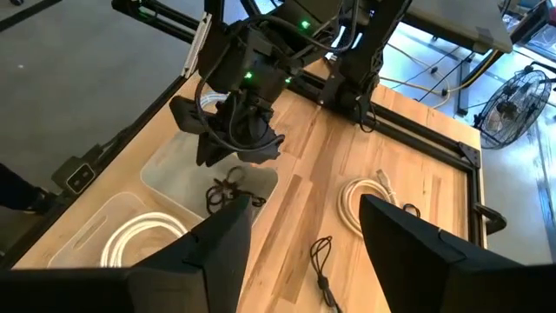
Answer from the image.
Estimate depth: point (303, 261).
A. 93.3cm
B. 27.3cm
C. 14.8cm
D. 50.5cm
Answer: D. 50.5cm
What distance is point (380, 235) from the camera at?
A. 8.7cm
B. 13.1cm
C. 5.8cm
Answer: A. 8.7cm
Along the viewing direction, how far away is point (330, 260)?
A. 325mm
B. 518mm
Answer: B. 518mm
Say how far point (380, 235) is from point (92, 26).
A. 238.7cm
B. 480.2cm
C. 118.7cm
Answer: A. 238.7cm
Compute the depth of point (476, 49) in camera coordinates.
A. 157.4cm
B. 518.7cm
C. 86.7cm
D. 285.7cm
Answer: C. 86.7cm
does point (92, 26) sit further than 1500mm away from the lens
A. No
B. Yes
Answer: B. Yes
